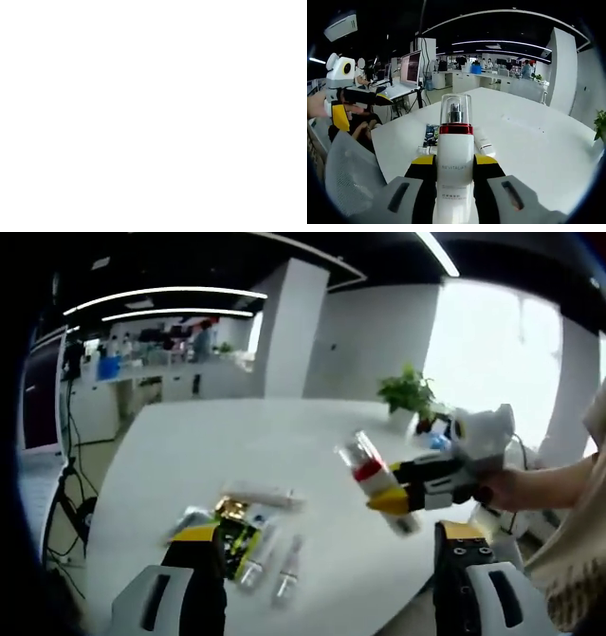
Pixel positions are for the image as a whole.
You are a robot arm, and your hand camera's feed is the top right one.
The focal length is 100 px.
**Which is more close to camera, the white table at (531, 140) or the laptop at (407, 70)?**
The white table.

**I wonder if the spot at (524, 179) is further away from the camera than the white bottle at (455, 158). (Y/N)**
Y.

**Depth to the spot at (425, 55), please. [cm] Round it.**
381 centimeters.

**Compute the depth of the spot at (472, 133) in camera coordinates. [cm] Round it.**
10 centimeters.

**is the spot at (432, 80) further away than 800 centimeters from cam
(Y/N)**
N.

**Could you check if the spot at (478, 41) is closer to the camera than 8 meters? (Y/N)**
Y.

